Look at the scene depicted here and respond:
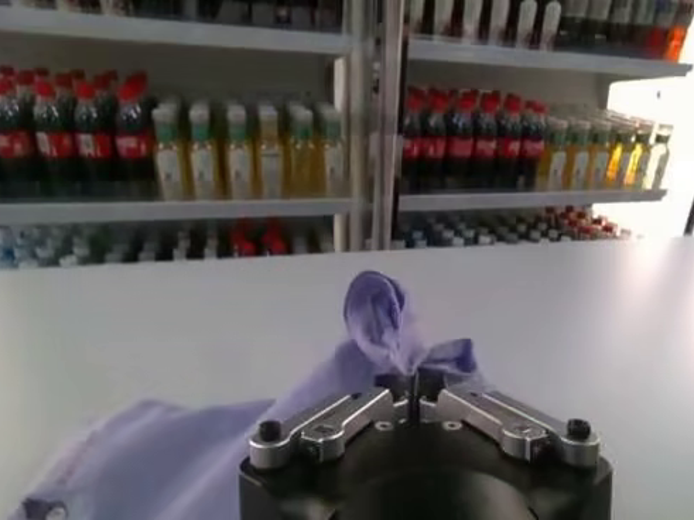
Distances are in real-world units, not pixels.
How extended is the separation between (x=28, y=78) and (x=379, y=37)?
762 mm

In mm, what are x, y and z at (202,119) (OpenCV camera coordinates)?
(-307, -300, 1025)

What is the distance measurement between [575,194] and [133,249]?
1180 mm

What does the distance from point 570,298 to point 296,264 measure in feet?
1.07

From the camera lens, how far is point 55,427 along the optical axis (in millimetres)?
320

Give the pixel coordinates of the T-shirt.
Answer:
[378, 318]

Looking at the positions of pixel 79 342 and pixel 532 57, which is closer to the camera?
pixel 79 342

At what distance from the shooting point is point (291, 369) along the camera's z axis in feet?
1.26

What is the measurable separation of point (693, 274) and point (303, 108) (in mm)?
882

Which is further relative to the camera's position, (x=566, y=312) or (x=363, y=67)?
(x=363, y=67)

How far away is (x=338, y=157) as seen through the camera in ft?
3.63

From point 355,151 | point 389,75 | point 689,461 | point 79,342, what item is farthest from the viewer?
point 355,151

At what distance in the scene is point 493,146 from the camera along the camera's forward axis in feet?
3.88

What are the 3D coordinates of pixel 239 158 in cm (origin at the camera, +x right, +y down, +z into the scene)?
(-23.7, -22.4, 105.9)

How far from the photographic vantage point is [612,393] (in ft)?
1.19

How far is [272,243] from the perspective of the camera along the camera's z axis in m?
1.16

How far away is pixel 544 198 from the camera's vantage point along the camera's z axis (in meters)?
1.25

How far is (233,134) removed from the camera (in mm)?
1046
